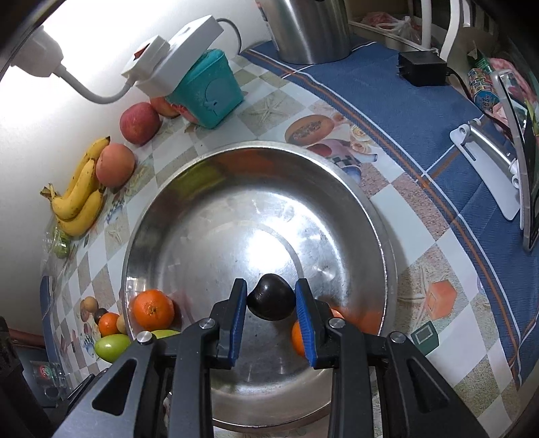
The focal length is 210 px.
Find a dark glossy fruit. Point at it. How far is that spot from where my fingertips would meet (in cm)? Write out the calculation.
Where the fingertips would meet: at (269, 288), depth ≈ 12.9 cm
Dark glossy fruit: at (272, 300), depth ≈ 11.1 cm
Ahead = object depth - fingertip depth = 11.1 - 12.9 = -1.8 cm
Right of the fingertips ≈ 0.1 cm
Down from the fingertips ≈ 0.2 cm
Straight-line distance = √(ahead² + right² + down²) = √((-1.8)² + 0.1² + 0.2²) = 1.8 cm
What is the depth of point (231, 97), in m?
0.22
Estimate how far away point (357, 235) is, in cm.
12.7
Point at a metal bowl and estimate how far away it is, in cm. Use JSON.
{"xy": [248, 210], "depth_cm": 18.1}
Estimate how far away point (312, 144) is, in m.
0.18
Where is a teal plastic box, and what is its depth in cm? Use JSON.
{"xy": [210, 92], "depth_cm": 19.1}
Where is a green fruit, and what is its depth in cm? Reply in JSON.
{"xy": [109, 347], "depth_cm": 14.4}
